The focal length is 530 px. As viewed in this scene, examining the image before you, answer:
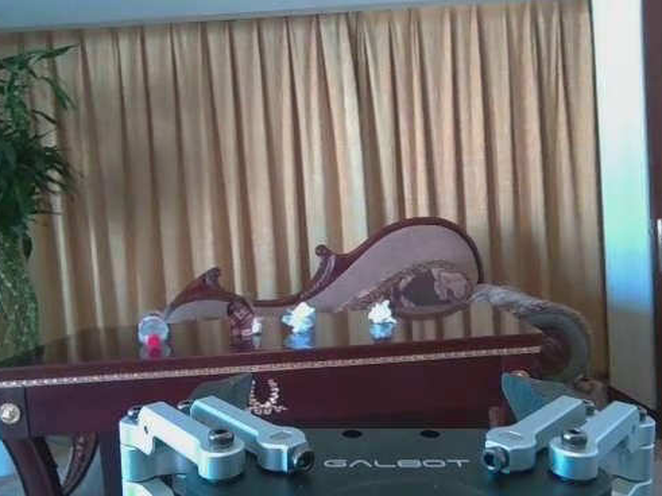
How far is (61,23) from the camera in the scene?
9.983 ft

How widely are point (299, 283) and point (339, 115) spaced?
1.052 meters

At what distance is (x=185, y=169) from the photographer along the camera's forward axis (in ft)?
10.738

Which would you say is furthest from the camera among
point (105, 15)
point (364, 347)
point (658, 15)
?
point (105, 15)

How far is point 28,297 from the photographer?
8.791ft

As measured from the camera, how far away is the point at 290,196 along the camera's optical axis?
10.629 feet

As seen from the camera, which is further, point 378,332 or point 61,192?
point 61,192

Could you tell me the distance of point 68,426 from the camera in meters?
1.114

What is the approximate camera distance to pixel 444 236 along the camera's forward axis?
266.9 cm

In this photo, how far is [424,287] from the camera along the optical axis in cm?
241.8

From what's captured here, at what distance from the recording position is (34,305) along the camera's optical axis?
2.706 meters

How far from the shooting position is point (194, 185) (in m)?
3.275

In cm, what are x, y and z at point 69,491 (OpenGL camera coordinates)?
(-91.6, -85.5, -185.5)

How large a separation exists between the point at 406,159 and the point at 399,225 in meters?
0.718

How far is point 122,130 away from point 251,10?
3.483 feet

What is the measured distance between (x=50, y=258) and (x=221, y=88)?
148.0cm

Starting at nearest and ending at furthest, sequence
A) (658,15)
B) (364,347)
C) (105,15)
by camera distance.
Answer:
(364,347) < (658,15) < (105,15)

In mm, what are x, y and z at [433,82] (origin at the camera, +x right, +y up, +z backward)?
(634, 1016, -3248)

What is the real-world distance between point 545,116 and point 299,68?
1539 millimetres

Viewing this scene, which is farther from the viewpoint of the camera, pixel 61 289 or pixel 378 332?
pixel 61 289

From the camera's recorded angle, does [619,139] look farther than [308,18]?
No

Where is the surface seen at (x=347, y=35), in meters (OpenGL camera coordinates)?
(0.102, 1.279, -3.206)

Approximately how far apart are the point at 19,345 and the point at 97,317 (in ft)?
2.261
